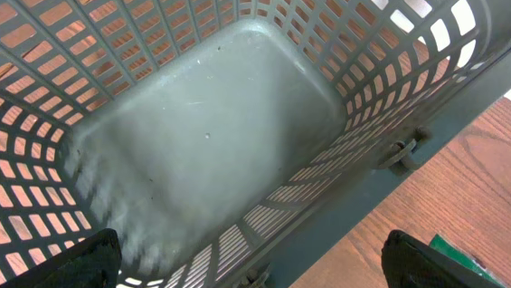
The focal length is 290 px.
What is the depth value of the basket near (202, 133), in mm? 399 mm or so.
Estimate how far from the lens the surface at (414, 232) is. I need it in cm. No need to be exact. Close to 41 cm.
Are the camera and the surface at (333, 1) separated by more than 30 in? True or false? false
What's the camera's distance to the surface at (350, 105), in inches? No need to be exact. I'd estimate 16 in.
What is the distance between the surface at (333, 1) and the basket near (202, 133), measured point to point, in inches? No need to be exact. Estimated: 9 in.
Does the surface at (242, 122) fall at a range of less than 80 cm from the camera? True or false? true
